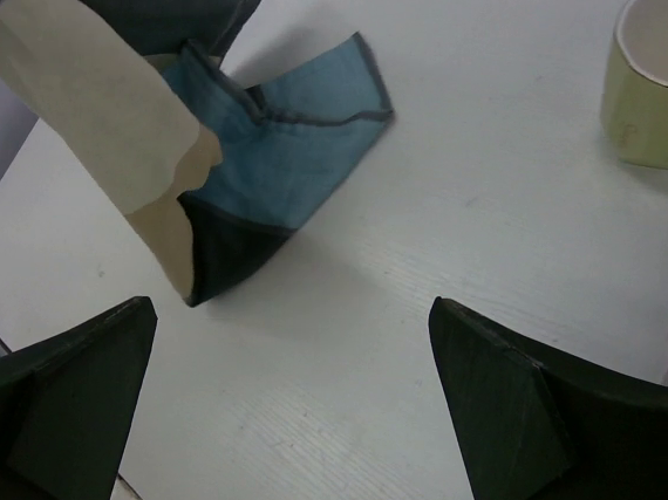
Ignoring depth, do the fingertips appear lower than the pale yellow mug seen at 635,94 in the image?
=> yes
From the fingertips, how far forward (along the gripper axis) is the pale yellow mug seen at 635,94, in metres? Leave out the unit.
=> 0.146
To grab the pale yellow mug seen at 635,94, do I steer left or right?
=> right
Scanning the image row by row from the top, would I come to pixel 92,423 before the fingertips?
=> no
